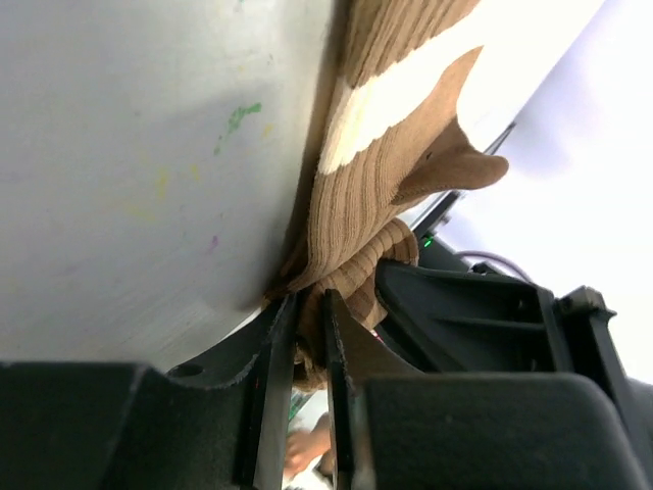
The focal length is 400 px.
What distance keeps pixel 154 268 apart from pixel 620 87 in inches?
23.69

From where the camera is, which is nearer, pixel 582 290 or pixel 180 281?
pixel 180 281

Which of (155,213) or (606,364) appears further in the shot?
(606,364)

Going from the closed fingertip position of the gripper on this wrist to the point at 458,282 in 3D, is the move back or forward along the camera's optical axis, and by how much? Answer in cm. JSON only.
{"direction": "forward", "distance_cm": 3.5}

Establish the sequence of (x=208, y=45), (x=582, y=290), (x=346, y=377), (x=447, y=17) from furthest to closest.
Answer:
(x=582, y=290)
(x=447, y=17)
(x=346, y=377)
(x=208, y=45)

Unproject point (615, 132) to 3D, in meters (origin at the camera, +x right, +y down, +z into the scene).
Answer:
(0.375, -0.149, 0.509)

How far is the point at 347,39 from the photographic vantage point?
0.229 ft

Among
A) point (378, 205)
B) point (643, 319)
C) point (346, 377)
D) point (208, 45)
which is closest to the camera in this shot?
point (208, 45)

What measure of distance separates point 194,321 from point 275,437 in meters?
0.04

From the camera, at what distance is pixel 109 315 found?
70 millimetres

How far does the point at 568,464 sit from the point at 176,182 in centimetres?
5.7

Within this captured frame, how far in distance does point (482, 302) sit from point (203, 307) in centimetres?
13.3

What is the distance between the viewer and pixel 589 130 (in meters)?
0.53

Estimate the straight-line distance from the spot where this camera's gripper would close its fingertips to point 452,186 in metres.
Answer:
0.07

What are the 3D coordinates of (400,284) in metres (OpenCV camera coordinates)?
(0.033, 0.016, 0.176)

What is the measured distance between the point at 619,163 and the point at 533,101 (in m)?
0.14

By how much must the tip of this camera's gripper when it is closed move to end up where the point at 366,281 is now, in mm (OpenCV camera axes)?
(24, -3, 20)

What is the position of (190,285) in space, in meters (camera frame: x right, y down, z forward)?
(-0.030, 0.008, 0.088)

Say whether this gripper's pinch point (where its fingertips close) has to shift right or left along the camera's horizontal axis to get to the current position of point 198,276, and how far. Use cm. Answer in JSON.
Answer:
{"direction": "left", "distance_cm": 2.2}

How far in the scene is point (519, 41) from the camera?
198 mm

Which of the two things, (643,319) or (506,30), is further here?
(643,319)

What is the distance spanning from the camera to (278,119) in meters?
0.07

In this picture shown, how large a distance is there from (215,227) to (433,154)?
0.11m

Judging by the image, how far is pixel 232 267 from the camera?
0.328 ft

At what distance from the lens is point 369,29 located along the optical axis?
6.9cm

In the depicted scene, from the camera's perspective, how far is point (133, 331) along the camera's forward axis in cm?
8.1

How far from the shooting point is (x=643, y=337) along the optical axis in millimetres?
622
